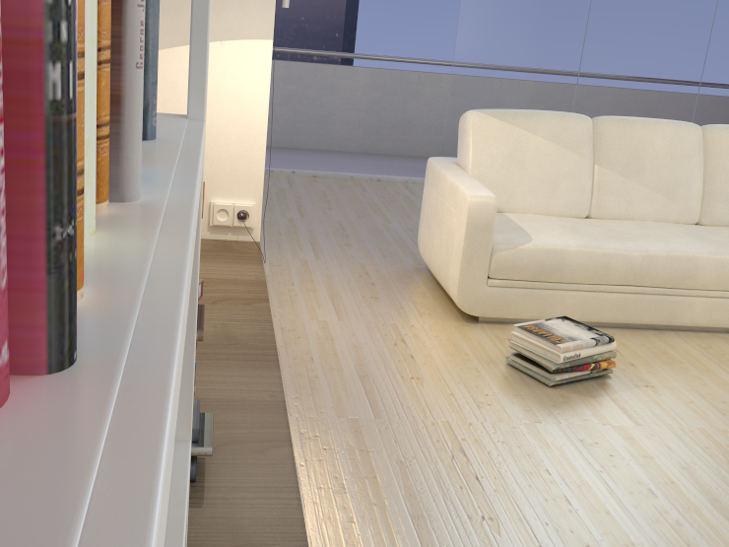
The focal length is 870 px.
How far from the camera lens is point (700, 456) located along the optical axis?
281 cm

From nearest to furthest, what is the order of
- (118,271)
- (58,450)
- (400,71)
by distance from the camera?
(58,450)
(118,271)
(400,71)

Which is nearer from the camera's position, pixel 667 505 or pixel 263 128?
pixel 667 505

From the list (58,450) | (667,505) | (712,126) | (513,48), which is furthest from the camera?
(513,48)

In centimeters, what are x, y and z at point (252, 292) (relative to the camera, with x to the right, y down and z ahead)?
(-44, 7, 340)

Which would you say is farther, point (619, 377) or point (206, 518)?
point (619, 377)

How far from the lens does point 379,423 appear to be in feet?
9.15

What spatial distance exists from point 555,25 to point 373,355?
166 inches

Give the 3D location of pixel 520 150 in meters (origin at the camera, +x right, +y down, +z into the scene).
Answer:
(0.75, -0.59, 4.23)

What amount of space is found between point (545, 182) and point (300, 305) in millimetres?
1352

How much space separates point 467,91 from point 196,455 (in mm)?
5167

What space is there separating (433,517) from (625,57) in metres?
5.39

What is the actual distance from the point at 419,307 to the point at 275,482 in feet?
6.40

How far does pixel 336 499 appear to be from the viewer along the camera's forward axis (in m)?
2.33

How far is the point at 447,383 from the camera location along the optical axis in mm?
3149

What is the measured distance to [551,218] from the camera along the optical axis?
420 centimetres

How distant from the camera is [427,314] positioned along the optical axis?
12.6 ft

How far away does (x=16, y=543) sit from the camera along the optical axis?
244 mm

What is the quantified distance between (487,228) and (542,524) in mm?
1597

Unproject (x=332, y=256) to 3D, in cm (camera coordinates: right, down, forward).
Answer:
(-17, -9, 460)

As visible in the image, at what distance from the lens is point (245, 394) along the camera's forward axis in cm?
251

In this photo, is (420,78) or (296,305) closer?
(296,305)

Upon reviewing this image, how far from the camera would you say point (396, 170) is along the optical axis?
708 centimetres
